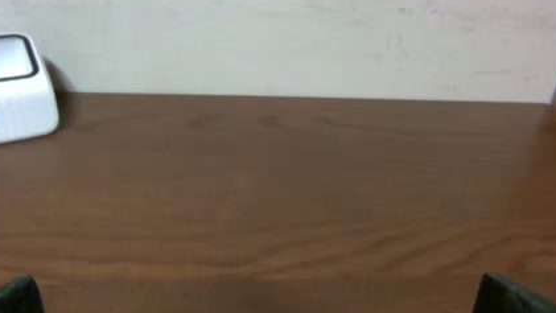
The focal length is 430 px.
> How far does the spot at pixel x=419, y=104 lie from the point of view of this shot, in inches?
~25.3in
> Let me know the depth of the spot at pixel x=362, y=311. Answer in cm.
~30.1cm
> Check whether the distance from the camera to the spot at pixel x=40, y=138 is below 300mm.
no
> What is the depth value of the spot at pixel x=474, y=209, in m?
~0.425m
